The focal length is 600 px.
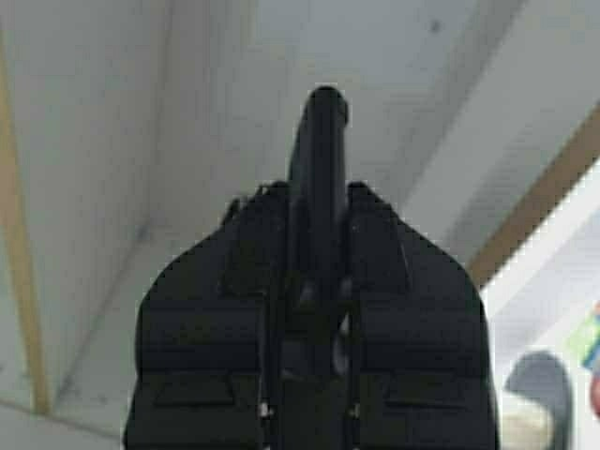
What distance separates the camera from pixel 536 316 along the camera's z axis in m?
0.85

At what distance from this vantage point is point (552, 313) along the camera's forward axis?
2.762ft
